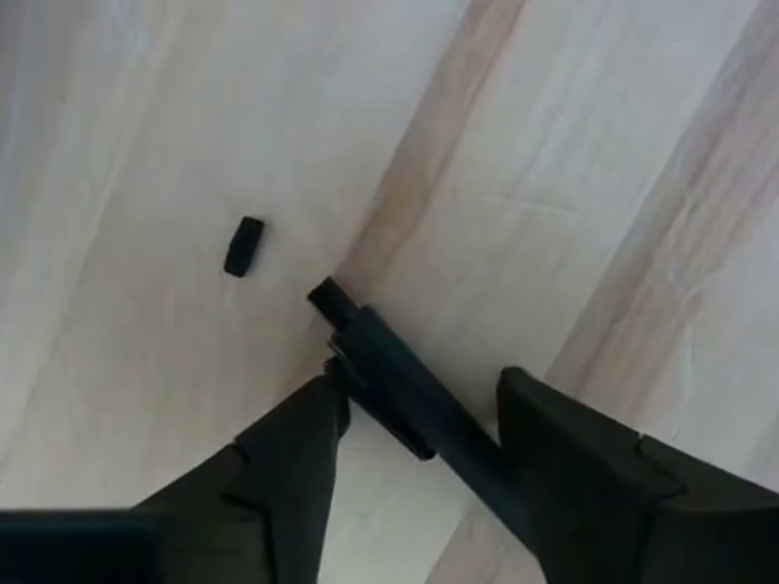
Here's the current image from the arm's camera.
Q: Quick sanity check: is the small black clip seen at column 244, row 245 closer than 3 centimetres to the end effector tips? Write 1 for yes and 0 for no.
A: 0
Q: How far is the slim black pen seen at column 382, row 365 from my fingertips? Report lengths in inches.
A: 0.5 inches.
